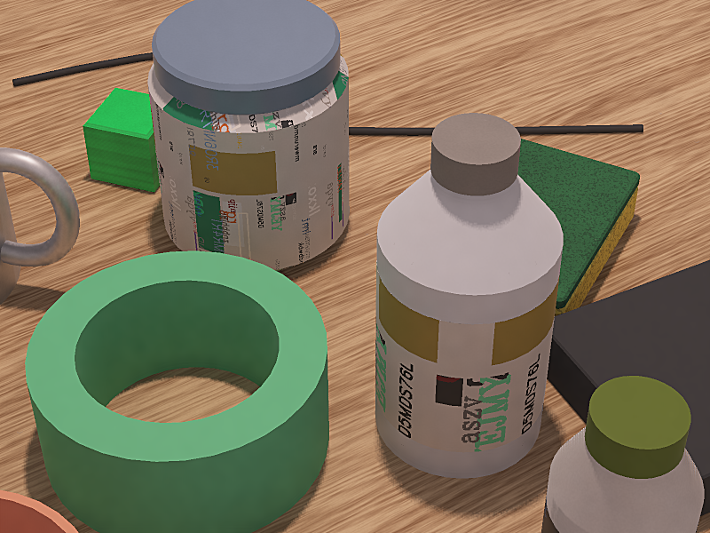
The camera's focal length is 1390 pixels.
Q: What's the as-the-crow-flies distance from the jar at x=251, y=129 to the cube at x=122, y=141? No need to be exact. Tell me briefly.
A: 0.11 metres
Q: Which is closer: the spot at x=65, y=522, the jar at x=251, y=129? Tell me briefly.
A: The spot at x=65, y=522.
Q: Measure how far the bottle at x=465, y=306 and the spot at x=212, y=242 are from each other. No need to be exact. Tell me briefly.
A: About 0.17 metres apart.
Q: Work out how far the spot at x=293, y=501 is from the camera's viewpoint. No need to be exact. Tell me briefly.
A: It's roughly 0.52 metres from the lens.
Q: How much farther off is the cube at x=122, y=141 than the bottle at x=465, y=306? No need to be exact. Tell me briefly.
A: Something like 0.18 metres.
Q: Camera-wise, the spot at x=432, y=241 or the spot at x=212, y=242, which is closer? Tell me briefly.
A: I'd say the spot at x=432, y=241.
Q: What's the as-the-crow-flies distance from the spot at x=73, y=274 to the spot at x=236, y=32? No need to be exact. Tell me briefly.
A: About 0.13 metres, straight-line.
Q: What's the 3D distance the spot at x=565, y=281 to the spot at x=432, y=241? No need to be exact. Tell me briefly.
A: Best guess: 0.12 metres.
